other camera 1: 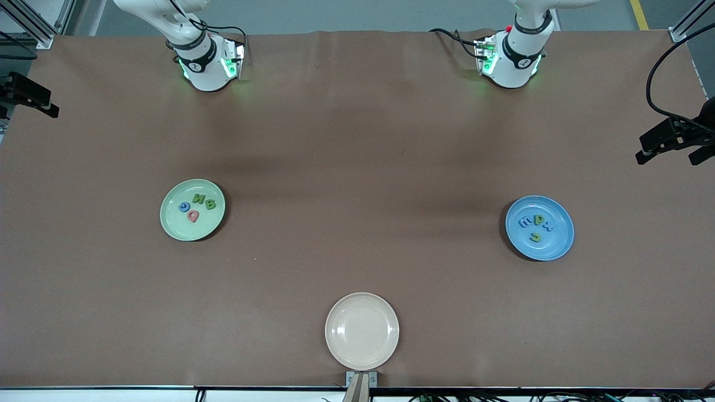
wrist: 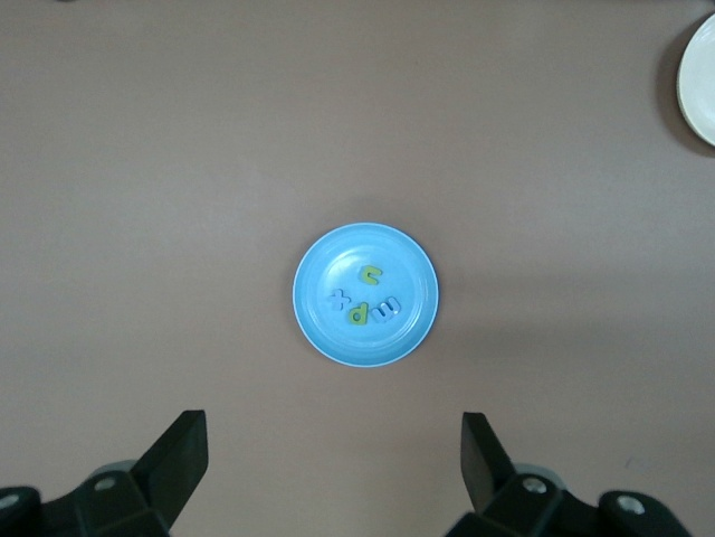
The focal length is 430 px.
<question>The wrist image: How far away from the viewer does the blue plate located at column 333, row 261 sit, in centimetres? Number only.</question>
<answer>61.1</answer>
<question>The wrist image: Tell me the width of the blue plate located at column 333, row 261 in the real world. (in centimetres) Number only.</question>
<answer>20.2</answer>
